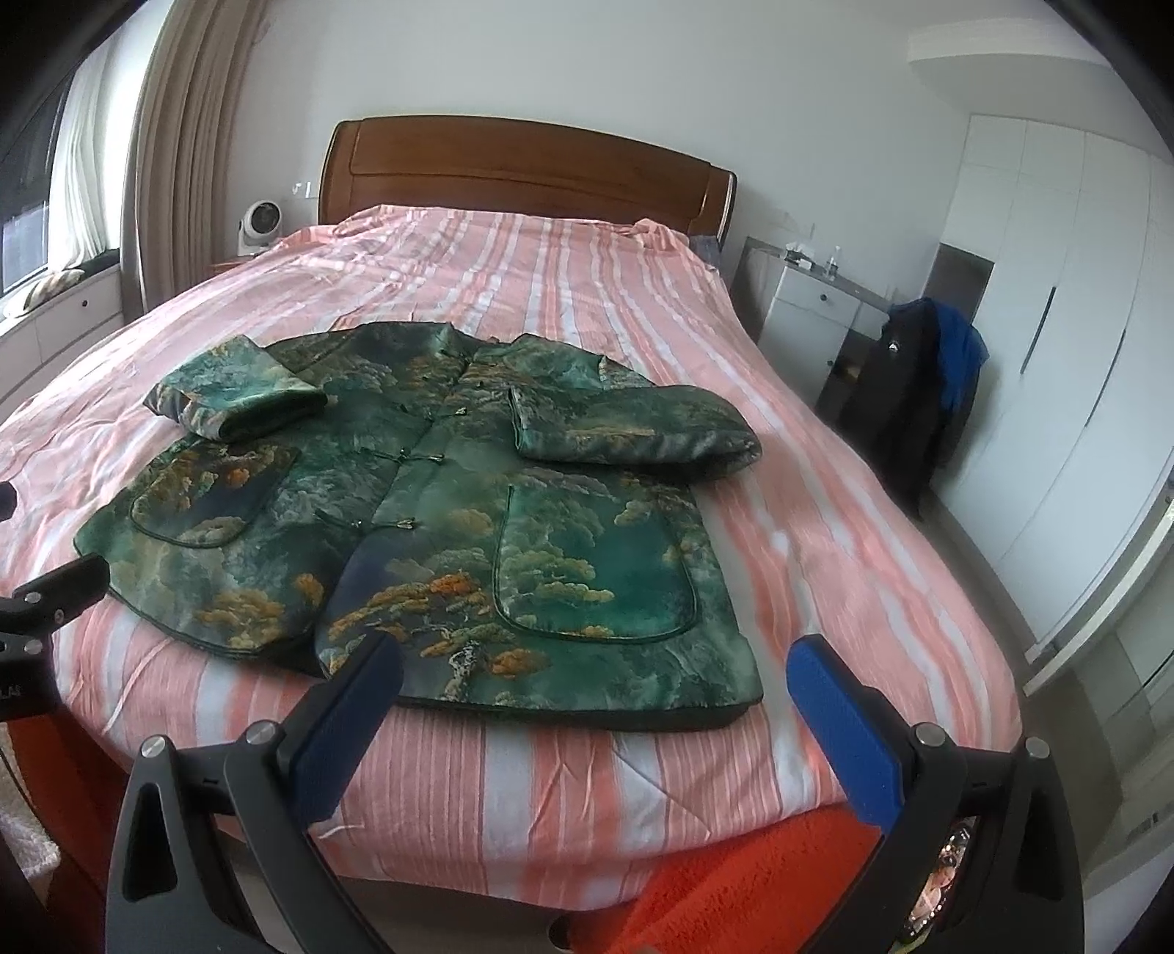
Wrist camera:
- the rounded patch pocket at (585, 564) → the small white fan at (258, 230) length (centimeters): 233
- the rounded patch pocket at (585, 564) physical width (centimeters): 14
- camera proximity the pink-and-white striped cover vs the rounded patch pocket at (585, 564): pink-and-white striped cover
